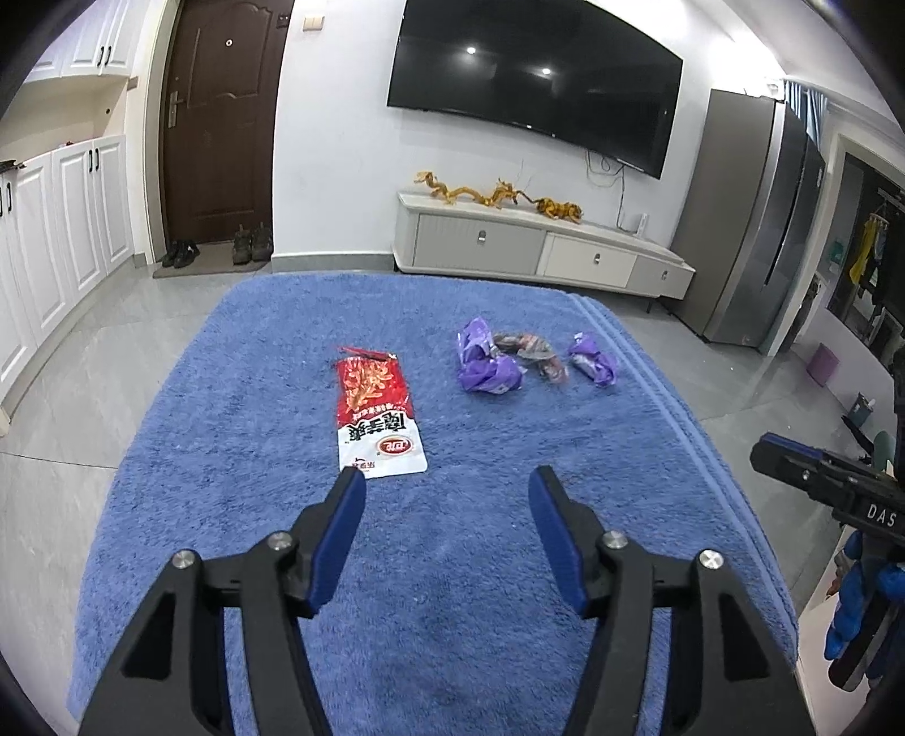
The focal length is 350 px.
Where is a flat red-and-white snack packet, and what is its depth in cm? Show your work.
Location: (378, 416)
Edges: (336, 415), (412, 406)
Span in pixels = √((412 - 336)² + (415 - 406)²) = 77 px
Actual span ≈ 6.4 cm
Depth = focal length · actual span / span in pixels = 350 · 6.4 / 77 = 29.1 cm
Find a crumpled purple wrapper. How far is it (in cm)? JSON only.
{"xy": [485, 366], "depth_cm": 30.5}
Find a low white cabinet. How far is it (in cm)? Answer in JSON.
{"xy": [543, 252], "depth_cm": 148.6}
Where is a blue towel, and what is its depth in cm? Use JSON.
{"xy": [430, 567], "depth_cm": 19.2}
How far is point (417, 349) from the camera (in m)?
0.366
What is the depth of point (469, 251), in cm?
139.9
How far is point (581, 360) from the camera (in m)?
0.369
